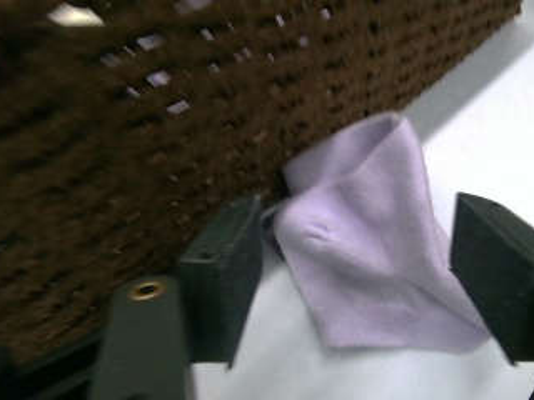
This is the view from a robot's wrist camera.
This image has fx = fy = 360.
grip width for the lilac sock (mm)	63
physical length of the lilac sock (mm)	93
